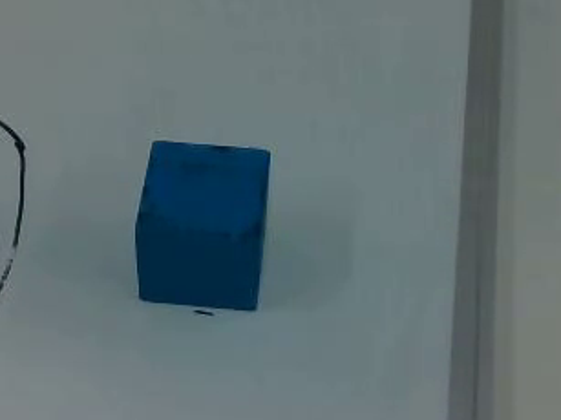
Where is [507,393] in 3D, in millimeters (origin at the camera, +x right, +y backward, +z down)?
(90, -449, 73)

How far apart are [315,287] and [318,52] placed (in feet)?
0.503

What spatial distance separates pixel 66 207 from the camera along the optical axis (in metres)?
0.500

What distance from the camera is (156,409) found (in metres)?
0.433

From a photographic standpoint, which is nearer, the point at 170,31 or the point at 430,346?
the point at 430,346

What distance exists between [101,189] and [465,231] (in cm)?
16.6

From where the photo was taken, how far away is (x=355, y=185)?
1.690 ft

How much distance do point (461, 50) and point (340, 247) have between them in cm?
14.8

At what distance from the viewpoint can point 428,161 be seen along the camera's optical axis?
527 millimetres

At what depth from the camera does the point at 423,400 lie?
1.444 ft

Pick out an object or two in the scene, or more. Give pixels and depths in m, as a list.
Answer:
- blue cube (201, 221): 0.430 m

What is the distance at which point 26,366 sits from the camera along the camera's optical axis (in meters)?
0.445

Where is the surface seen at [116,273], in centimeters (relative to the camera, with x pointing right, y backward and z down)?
(-7.1, -47.7, 2.7)

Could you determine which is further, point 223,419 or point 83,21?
point 83,21

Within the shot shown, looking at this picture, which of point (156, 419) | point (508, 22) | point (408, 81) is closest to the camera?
point (156, 419)

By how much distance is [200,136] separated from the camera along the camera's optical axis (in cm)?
53.4

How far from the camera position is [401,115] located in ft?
1.794

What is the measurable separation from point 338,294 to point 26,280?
134 millimetres
